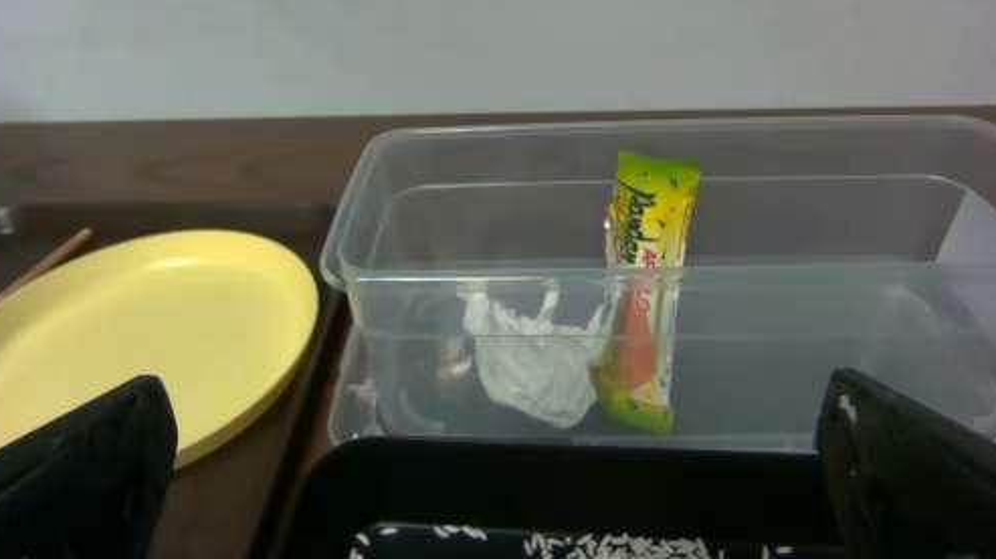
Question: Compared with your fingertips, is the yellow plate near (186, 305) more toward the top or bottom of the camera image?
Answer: The yellow plate near (186, 305) is closer to the top edge than the fingertips.

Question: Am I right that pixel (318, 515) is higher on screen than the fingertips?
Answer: No.

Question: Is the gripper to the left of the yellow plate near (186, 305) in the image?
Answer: no

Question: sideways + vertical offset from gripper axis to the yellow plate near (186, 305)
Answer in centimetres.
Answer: You'd move 17.5 cm left and 14.7 cm down.

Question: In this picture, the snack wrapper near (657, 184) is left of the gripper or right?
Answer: Going by the photo, right.

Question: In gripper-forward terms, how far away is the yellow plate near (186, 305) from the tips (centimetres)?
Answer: About 24.7 cm, forward only.

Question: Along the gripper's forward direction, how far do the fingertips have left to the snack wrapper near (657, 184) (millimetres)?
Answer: 234 mm ahead.

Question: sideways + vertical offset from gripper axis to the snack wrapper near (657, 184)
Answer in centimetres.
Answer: Go 8.7 cm right and 6.4 cm down.

